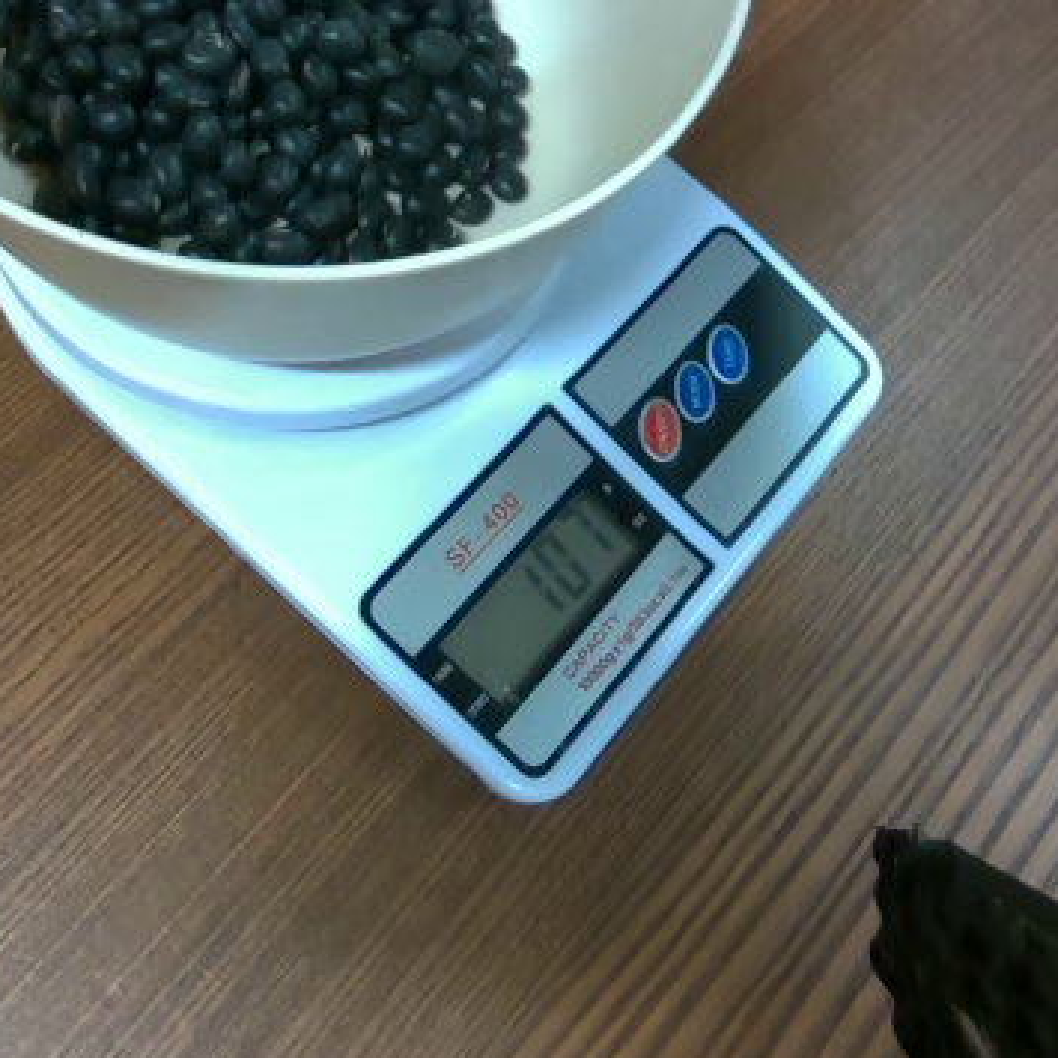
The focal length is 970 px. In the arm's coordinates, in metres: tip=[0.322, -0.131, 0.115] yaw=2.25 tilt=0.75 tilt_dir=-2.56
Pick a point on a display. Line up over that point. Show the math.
Display: pixel (552, 585)
Going straight down, the gripper lands at: (388, 852)
Gap right in the image ~ 0.035 m
Gap up in the image ~ 0.059 m
Image right, in the arm's axes = (cos(yaw), sin(yaw)) = (cos(2.25), sin(2.25)) = (-0.628, 0.778)
Image up, in the arm's axes = (-sin(yaw), cos(yaw)) = (-0.778, -0.628)
Move = gap right * image right + gap up * image up = 0.035 * (-0.628, 0.778) + 0.059 * (-0.778, -0.628) = (-0.068, -0.010) m
Goal = tip + move = (0.322, -0.131) + (-0.068, -0.010) = (0.254, -0.141) m
Distance to move = sqrt((-0.068)**2 + (-0.010)**2) = 0.069 m
Already lined up (within 0.02 m)? 0.069 >= 0.02, so no
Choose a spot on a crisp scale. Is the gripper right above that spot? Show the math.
Crisp scale: pixel (508, 496)
Going straight down, the gripper lands at: (388, 852)
Gap right in the image ~ 0.025 m
Gap up in the image ~ 0.079 m
Image right, in the arm's axes = (cos(yaw), sin(yaw)) = (cos(2.25), sin(2.25)) = (-0.628, 0.778)
Image up, in the arm's axes = (-sin(yaw), cos(yaw)) = (-0.778, -0.628)
Move = gap right * image right + gap up * image up = 0.025 * (-0.628, 0.778) + 0.079 * (-0.778, -0.628) = (-0.077, -0.030) m
Goal = tip + move = (0.322, -0.131) + (-0.077, -0.030) = (0.245, -0.161) m
Distance to move = sqrt((-0.077)**2 + (-0.030)**2) = 0.083 m
Lined up (within 0.02 m)? 0.083 >= 0.02, so no
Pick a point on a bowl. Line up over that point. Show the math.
Bowl: pixel (627, 58)
Going straight down, the gripper lands at: (388, 852)
Gap right in the image ~ 0.044 m
Gap up in the image ~ 0.163 m
Image right, in the arm's axes = (cos(yaw), sin(yaw)) = (cos(2.25), sin(2.25)) = (-0.628, 0.778)
Image up, in the arm's axes = (-sin(yaw), cos(yaw)) = (-0.778, -0.628)
Move = gap right * image right + gap up * image up = 0.044 * (-0.628, 0.778) + 0.163 * (-0.778, -0.628) = (-0.154, -0.068) m
Goal = tip + move = (0.322, -0.131) + (-0.154, -0.068) = (0.168, -0.199) m
Distance to move = sqrt((-0.154)**2 + (-0.068)**2) = 0.168 m
Already lined up (within 0.02 m)? 0.168 >= 0.02, so no
